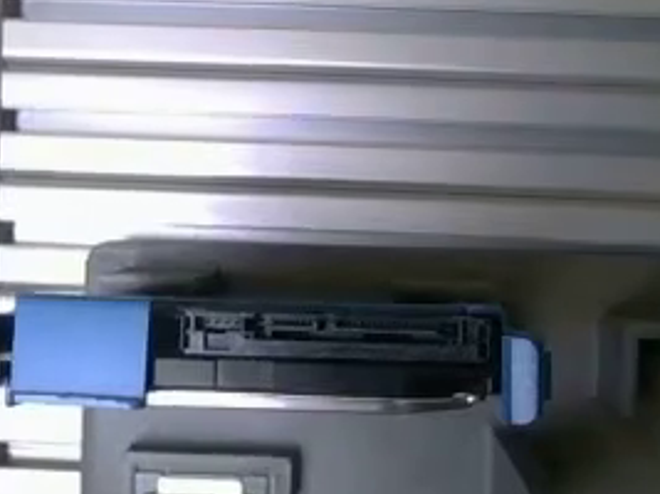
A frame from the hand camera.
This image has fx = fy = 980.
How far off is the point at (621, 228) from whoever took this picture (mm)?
340 millimeters
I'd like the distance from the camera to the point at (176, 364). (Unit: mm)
198 millimeters
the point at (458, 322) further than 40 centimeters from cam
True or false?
false
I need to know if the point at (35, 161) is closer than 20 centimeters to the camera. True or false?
false
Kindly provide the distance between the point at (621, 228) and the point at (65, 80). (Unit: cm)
20.3 centimeters
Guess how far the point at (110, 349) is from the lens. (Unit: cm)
19.6 centimeters
